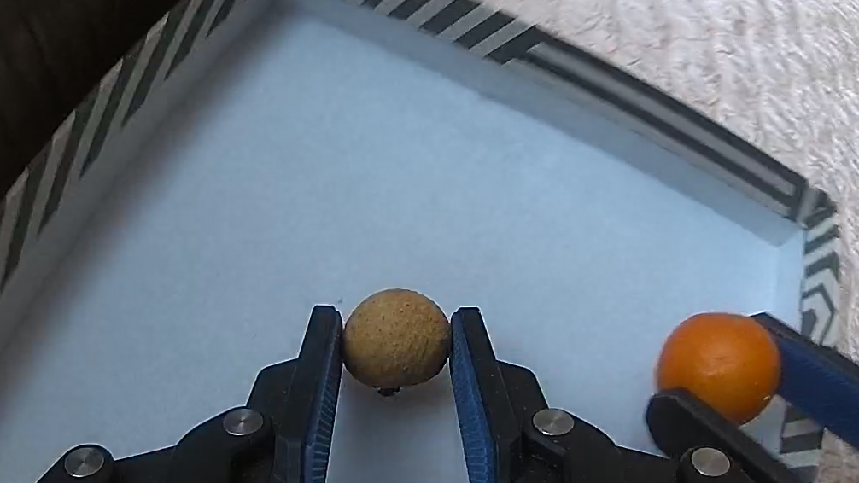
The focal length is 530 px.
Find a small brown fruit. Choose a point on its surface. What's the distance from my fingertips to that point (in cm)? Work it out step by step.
Where the fingertips would meet: pixel (391, 336), depth ≈ 13.1 cm
Small brown fruit: pixel (397, 337), depth ≈ 10.8 cm
Ahead = object depth - fingertip depth = 10.8 - 13.1 = -2.3 cm
Right of the fingertips ≈ 0.1 cm
Down from the fingertips ≈ -0.6 cm
Total distance = √(ahead² + right² + down²) = √((-2.3)² + 0.1² + (-0.6)²) = 2.4 cm
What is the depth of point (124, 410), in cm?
12.0
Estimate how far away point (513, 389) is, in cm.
8.9
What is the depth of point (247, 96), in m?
0.169
